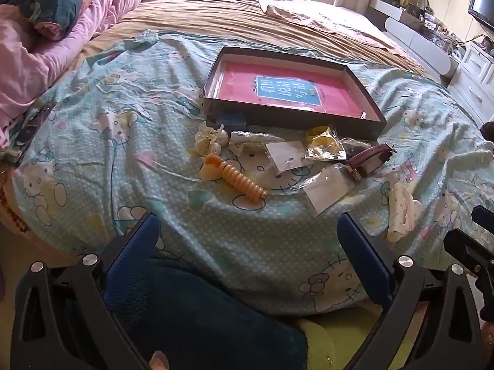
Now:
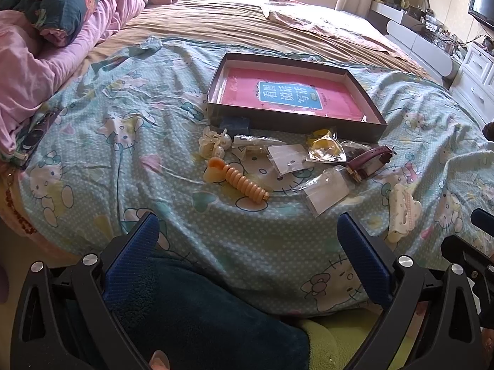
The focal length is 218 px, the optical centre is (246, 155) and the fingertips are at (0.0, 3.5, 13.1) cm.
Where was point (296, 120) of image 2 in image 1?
[295, 116]
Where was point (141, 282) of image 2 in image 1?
[136, 284]
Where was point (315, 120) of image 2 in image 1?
[314, 117]
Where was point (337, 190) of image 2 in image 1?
[336, 189]
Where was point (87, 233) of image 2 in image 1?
[80, 233]
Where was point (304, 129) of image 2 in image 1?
[303, 125]
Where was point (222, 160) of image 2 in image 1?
[219, 157]
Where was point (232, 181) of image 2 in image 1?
[229, 179]
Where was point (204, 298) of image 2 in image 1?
[200, 300]
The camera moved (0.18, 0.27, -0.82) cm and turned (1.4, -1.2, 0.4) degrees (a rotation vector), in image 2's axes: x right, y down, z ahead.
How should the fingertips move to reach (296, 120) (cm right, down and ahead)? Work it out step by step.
Match in image 1: (295, 116)
Lens distortion: small
With the camera's turn undone = (295, 116) rotated by (-1.4, 1.2, -0.4) degrees = (299, 121)
Shift in x = 299 - 296 = 3 px, too small to triangulate
Depth: about 31.6 cm
Right of the camera: about 7.5 cm
Down from the camera: about -5.3 cm
From the fingertips = (right, down, depth) - fingertips = (7.5, -5.3, 31.6) - (0.0, 3.5, 13.1) = (7.5, -8.8, 18.5) cm
Between the fingers? no
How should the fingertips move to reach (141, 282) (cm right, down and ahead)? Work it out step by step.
Match in image 1: (136, 284)
Lens distortion: too large to triangulate
Depth: about 15.1 cm
Right of the camera: about -9.1 cm
Down from the camera: about 11.1 cm
From the fingertips = (right, down, depth) - fingertips = (-9.1, 11.1, 15.1) - (0.0, 3.5, 13.1) = (-9.1, 7.6, 2.0) cm
Between the fingers? no
